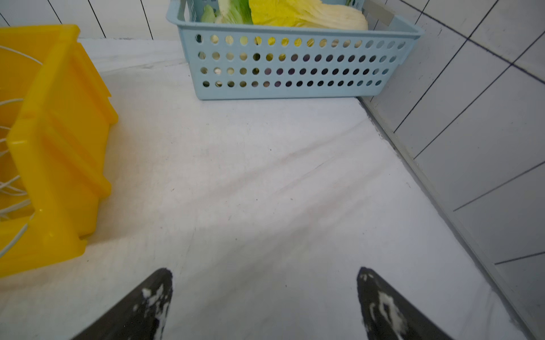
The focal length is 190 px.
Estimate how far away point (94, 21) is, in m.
0.321
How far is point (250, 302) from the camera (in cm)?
12.9
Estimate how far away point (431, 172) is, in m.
0.266
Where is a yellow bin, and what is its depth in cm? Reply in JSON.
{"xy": [57, 114], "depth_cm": 12.2}
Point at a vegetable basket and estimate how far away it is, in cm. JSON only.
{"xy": [248, 61], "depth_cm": 21.4}
